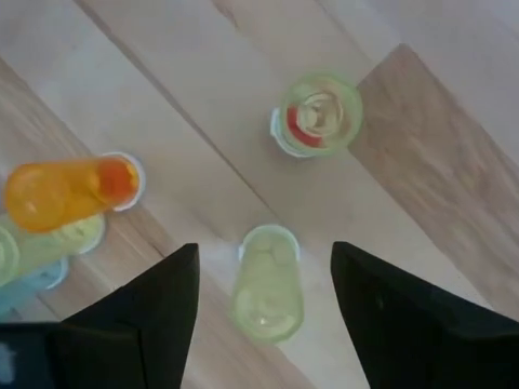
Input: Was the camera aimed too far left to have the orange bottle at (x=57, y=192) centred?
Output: No.
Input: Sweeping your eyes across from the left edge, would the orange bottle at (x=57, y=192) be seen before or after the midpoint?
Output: Before.
